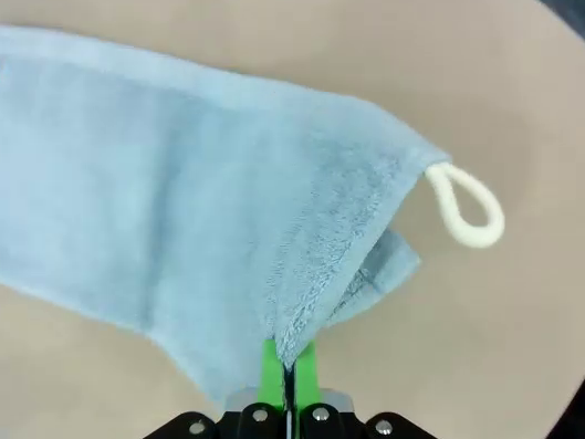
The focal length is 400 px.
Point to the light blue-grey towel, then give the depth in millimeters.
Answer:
(150,179), 244 millimeters

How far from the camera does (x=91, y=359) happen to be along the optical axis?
27.4cm

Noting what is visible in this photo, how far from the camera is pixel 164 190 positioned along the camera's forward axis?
0.813ft

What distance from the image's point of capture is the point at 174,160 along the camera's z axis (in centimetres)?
24.4

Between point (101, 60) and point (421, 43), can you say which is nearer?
point (101, 60)

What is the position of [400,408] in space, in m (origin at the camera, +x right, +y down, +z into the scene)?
(0.100, 0.173, 0.332)

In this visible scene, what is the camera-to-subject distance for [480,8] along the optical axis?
247 millimetres

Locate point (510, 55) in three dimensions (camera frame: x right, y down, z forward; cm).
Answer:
(16.7, -12.9, 26.0)

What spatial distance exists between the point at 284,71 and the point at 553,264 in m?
0.292

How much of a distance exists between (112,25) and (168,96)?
63mm

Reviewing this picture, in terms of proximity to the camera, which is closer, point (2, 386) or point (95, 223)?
point (95, 223)

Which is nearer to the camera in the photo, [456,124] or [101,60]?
[101,60]

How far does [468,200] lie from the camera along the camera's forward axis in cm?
28.3

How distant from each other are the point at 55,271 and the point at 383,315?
0.248 meters

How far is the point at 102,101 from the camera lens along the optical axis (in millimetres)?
227

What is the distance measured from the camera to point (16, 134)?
0.221 m

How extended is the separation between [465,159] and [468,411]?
0.258 meters

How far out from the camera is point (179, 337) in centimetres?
26.3
